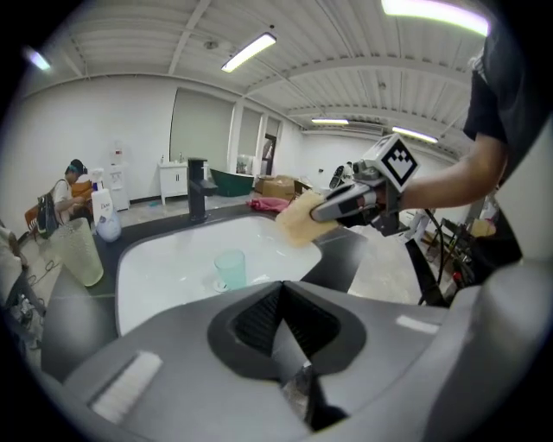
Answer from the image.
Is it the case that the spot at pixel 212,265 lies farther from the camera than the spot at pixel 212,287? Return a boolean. True
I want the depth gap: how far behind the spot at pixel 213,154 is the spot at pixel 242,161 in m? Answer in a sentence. Subtracting the depth of the spot at pixel 213,154 from that of the spot at pixel 242,161 gives 0.76 m.
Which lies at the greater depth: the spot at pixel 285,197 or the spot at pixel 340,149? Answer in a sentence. Between the spot at pixel 285,197 and the spot at pixel 340,149, the greater distance from the camera belongs to the spot at pixel 340,149.
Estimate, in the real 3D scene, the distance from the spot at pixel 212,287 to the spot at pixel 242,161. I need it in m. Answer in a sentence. The distance of the spot at pixel 212,287 from the spot at pixel 242,161 is about 4.30 m.
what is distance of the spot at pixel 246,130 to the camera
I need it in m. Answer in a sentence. The estimated depth of the spot at pixel 246,130 from the camera is 3.48 m.
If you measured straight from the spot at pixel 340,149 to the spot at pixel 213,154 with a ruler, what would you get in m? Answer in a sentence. The spot at pixel 340,149 and the spot at pixel 213,154 sit about 4.31 m from each other.
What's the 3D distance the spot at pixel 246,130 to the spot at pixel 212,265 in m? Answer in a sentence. As the crow flies, the spot at pixel 246,130 to the spot at pixel 212,265 is 4.38 m.
